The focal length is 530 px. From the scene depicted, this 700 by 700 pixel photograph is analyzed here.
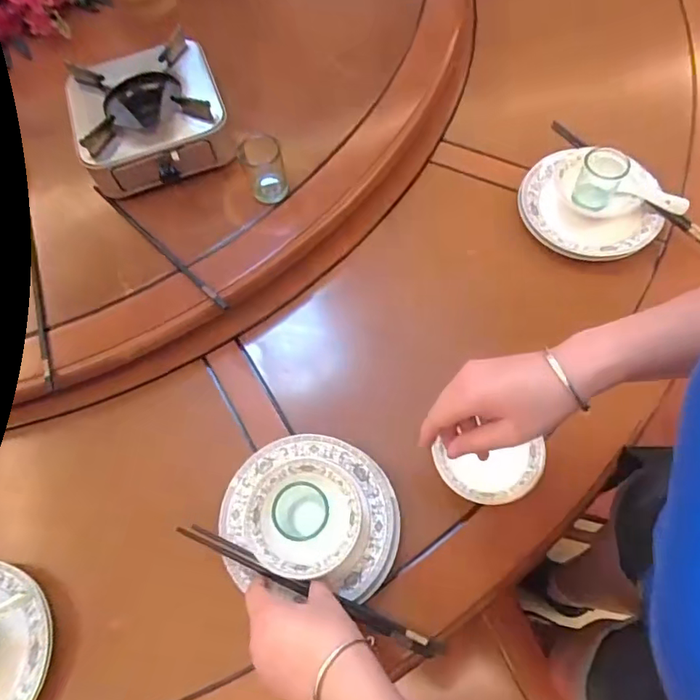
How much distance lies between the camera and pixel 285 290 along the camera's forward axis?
650 mm

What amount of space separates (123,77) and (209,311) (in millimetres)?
309

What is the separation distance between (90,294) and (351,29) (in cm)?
88.5

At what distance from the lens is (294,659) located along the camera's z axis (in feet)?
1.298

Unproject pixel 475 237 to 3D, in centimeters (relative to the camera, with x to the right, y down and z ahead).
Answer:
(16.8, -14.9, 70.2)

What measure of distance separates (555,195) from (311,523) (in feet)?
1.638

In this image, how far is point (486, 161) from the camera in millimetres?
726

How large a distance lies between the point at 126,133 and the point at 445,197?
1.317 feet

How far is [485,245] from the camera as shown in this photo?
695 mm

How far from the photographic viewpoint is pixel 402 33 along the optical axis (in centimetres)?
122.9

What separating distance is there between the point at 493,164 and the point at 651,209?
8.17 inches

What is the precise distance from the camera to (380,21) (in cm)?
119.5

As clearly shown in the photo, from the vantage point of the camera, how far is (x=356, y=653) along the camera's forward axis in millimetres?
380

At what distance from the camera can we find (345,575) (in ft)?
1.674

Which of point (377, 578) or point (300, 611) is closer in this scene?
point (300, 611)

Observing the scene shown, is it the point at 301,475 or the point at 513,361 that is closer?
the point at 513,361

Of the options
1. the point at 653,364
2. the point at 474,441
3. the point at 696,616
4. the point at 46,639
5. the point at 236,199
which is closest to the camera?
the point at 696,616

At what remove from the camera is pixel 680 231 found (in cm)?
64.1

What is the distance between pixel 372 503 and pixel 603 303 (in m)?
0.390

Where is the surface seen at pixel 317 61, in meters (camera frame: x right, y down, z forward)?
(-0.076, -0.683, 1.248)

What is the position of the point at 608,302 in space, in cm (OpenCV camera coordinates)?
(32.7, -6.0, 66.6)

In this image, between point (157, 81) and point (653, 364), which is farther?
point (157, 81)

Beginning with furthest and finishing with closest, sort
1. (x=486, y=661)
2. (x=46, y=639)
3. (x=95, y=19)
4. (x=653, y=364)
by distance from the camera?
(x=486, y=661) > (x=95, y=19) > (x=46, y=639) > (x=653, y=364)
